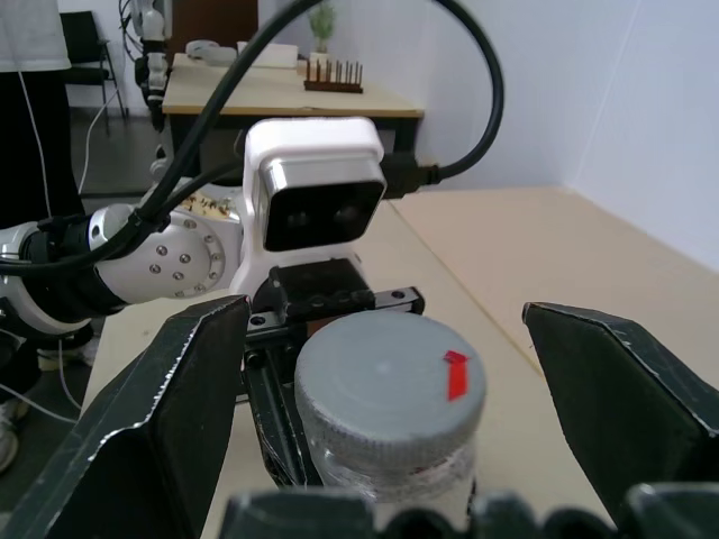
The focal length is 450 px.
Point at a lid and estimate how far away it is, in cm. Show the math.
Position in the image: (387, 386)
Endpoints: (297, 389), (484, 389)
Apparent span = 484 - 297 = 187 px
Real span: about 4.2 cm
Depth = focal length * real span / apparent span = 450 * 4.2 / 187 = 10.1 cm
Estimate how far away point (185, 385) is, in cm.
6.6
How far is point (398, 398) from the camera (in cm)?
9.6
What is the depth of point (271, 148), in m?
0.14
